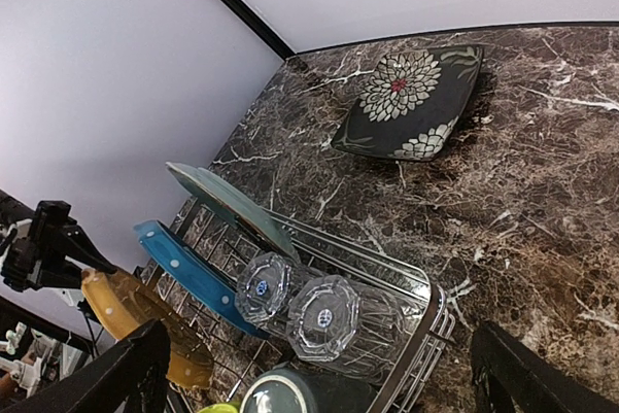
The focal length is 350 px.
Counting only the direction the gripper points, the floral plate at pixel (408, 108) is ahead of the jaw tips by 39.6cm.
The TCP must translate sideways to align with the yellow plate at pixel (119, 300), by 19.4cm left.
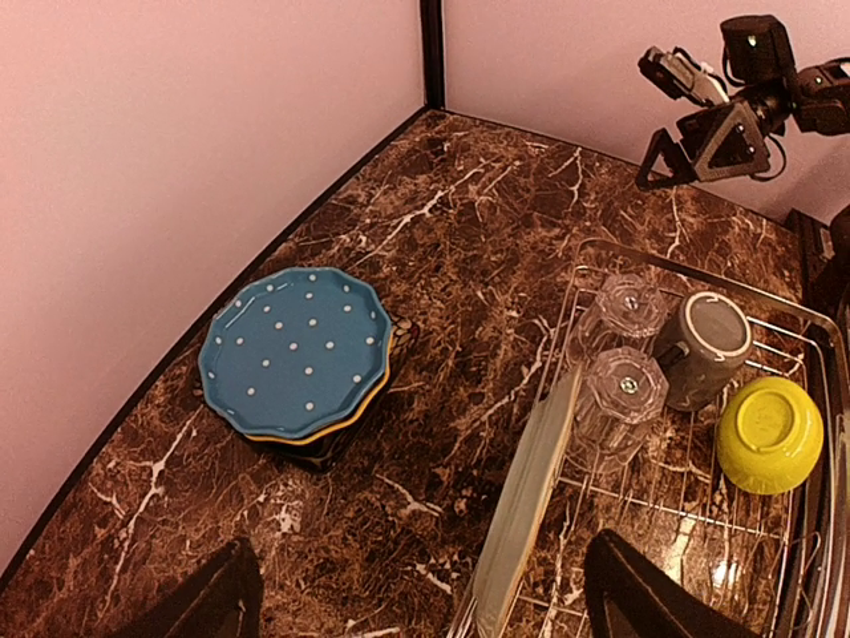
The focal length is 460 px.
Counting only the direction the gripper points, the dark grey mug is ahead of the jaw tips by 23.7cm.
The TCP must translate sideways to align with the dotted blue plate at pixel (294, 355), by 12.2cm left.
